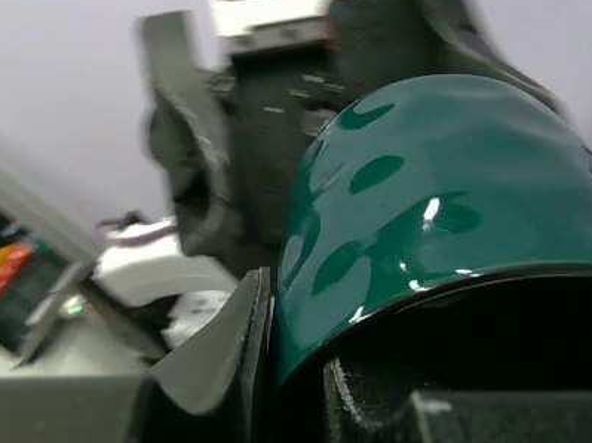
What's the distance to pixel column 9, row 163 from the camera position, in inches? 28.8 in
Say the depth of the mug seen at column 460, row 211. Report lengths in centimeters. 9.4 cm
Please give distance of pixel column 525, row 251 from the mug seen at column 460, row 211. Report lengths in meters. 0.014 m
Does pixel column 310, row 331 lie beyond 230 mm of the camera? No
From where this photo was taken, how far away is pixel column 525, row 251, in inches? 3.3 in
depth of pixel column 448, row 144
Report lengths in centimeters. 11.2 cm
